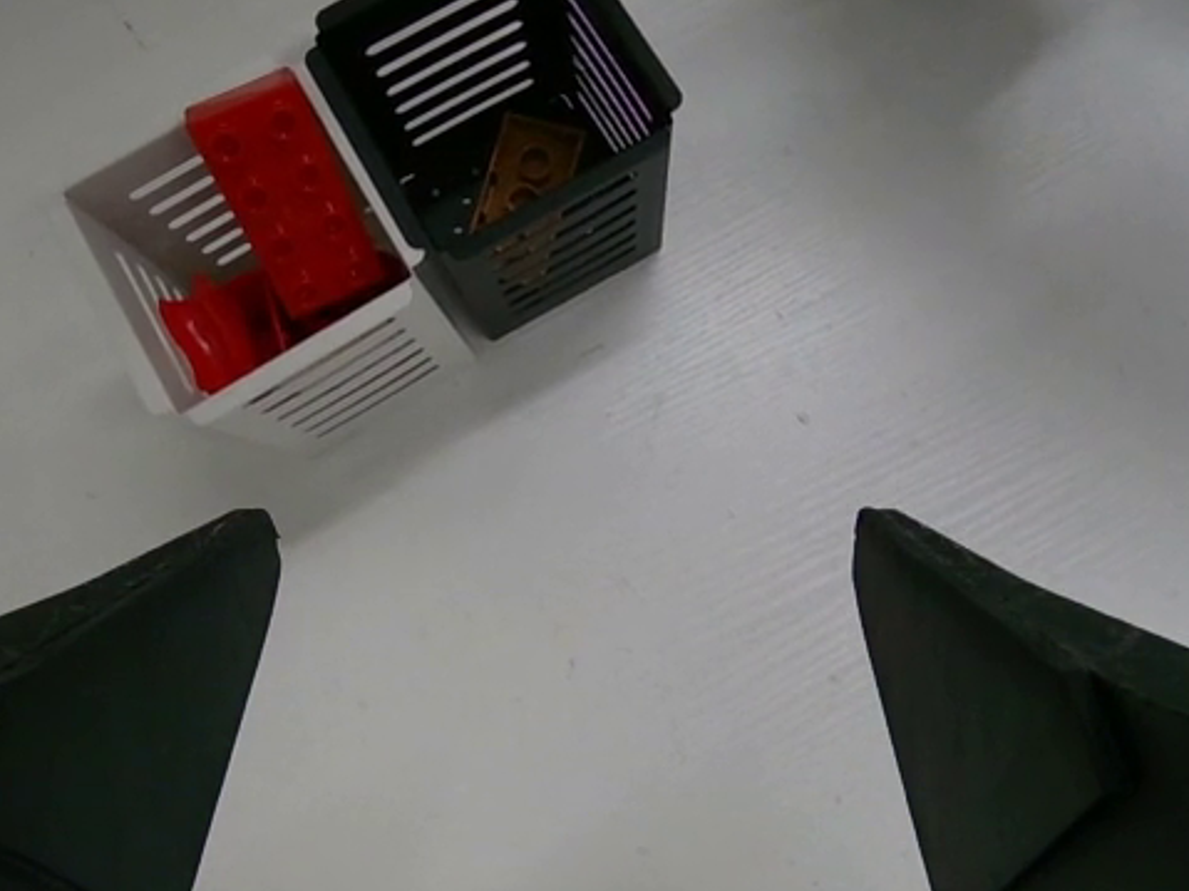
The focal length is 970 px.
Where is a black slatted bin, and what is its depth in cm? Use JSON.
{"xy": [502, 23], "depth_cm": 31.5}
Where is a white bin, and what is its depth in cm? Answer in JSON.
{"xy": [150, 222], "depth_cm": 30.3}
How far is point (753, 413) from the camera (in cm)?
36.0
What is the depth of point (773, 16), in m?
0.384
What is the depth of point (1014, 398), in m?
0.356
